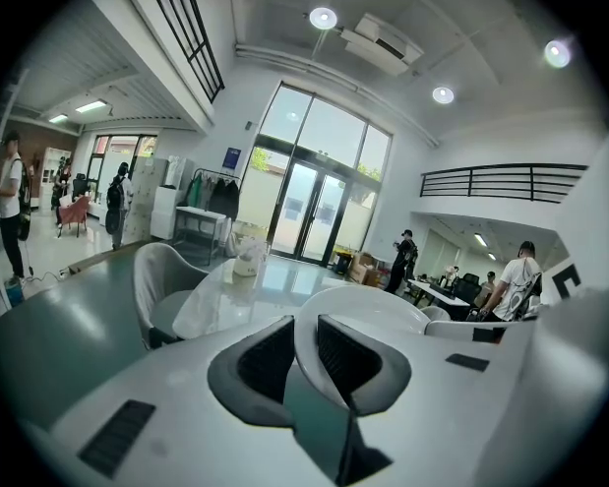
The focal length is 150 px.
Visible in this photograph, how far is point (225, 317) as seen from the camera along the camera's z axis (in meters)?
0.382

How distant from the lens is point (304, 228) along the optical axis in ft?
11.816

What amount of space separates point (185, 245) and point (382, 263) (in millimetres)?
4324

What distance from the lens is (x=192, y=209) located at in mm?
1994

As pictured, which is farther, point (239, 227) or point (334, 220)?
point (334, 220)

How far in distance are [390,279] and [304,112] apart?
183.46 inches

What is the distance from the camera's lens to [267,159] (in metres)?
3.131

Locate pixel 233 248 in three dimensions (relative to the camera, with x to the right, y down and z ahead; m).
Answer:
(-1.360, 0.094, 2.695)

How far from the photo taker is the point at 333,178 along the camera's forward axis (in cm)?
356.4

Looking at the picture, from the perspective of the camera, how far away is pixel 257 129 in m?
2.720

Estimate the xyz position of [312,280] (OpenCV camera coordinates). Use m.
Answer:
(0.048, 0.227, 0.884)

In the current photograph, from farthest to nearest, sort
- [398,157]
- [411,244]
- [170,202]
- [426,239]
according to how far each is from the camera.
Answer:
1. [426,239]
2. [398,157]
3. [411,244]
4. [170,202]

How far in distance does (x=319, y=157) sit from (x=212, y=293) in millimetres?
3725

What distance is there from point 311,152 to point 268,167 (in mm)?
1099

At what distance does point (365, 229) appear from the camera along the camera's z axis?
159.67 inches

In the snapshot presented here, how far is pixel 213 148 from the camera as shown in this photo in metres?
2.517

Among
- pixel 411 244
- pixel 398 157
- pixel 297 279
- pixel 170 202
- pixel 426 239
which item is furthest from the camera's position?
pixel 426 239

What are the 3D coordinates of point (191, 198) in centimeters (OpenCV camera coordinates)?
(-215.8, -86.8, 237.5)

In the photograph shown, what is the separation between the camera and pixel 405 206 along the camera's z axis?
12.641 ft

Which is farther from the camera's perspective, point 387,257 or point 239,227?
point 387,257

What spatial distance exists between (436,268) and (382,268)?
3.616m

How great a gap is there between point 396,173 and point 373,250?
2316 mm

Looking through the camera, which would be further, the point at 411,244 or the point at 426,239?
the point at 426,239
